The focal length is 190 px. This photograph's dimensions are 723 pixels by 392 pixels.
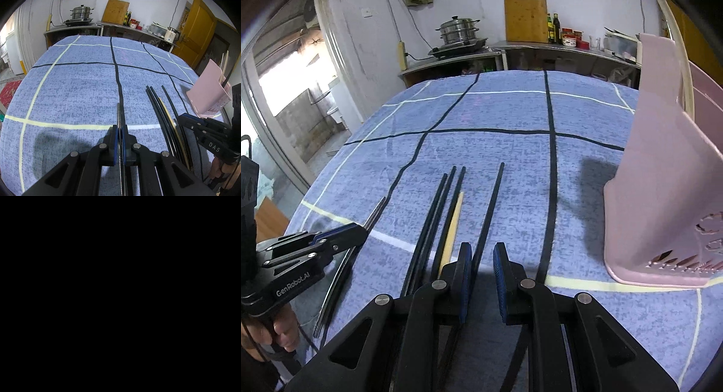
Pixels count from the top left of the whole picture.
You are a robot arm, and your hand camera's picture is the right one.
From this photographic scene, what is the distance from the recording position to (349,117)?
1.335 meters

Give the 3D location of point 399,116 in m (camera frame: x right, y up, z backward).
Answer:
(-0.162, 0.174, -0.318)

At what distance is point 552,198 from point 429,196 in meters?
0.110

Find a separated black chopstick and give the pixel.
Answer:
(491,205)

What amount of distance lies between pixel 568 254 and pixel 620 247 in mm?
38

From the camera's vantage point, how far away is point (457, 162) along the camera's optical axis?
0.193 m

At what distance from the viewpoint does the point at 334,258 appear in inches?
5.81

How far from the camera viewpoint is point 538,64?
3.360 ft

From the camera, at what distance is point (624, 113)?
216mm

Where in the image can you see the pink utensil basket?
(663, 187)

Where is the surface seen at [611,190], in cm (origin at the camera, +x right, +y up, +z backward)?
(11.3, 1.1, -13.1)

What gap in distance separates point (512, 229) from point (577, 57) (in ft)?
4.846

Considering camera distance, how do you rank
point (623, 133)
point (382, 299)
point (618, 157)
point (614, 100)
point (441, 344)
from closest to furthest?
point (382, 299)
point (441, 344)
point (618, 157)
point (623, 133)
point (614, 100)

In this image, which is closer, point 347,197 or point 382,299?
point 382,299

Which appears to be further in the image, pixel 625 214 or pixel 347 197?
pixel 347 197

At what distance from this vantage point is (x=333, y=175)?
0.794 ft

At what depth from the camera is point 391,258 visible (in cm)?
13.9

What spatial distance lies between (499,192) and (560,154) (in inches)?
3.03

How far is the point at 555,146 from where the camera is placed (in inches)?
7.06
